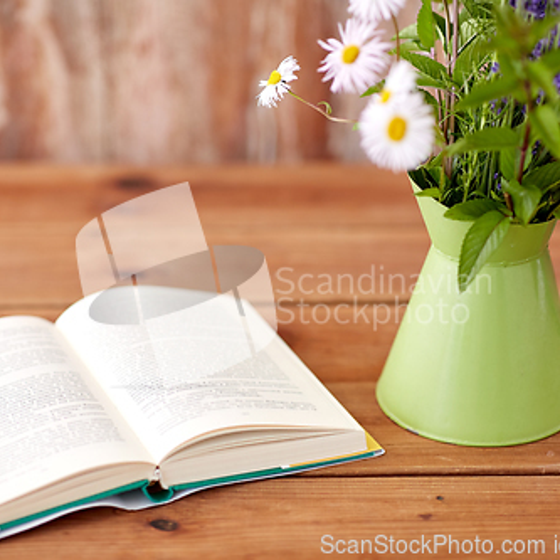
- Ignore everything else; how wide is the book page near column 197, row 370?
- about 11.9 cm
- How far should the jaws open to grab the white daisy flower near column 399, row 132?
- about 4.4 cm
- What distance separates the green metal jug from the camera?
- about 79.9 cm
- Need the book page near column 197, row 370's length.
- about 22.9 cm
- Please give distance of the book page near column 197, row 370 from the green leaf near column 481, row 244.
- about 23.3 cm
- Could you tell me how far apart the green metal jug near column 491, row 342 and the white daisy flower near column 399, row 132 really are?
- about 19.5 cm
